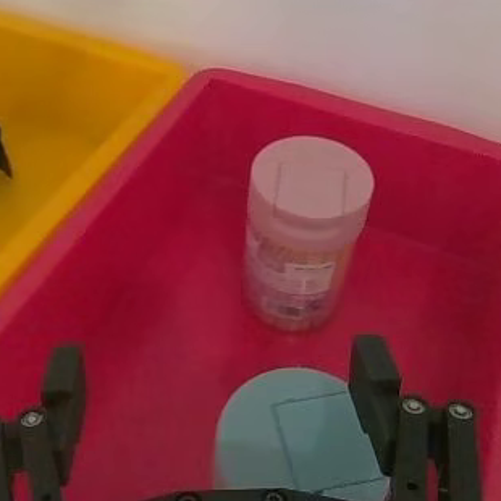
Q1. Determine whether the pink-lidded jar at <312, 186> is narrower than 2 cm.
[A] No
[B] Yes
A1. [A]

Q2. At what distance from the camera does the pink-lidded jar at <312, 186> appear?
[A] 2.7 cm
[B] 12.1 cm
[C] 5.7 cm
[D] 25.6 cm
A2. [D]

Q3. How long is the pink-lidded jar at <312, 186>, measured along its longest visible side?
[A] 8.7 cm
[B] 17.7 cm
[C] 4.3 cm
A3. [A]

